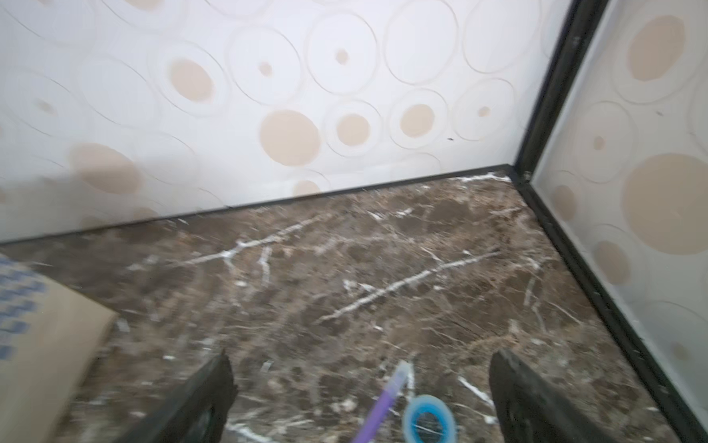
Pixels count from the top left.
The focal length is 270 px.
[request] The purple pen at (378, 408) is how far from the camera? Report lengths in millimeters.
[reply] 282 millimetres
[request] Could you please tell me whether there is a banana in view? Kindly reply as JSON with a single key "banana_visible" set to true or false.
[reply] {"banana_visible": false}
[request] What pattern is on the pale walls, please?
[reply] Beige dots and circles
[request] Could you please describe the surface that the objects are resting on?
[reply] A brown marble-look surface with white veins
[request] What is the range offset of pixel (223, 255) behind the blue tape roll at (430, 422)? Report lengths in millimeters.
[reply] 187 millimetres
